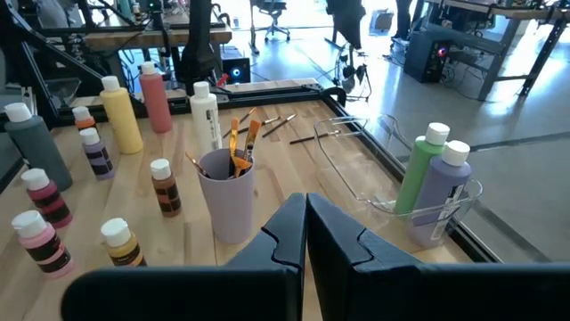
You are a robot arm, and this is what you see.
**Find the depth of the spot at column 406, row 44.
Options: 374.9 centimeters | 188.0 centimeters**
374.9 centimeters

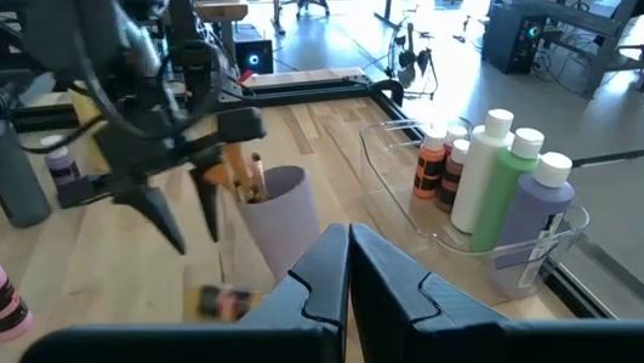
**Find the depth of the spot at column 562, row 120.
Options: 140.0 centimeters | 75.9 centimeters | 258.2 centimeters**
258.2 centimeters

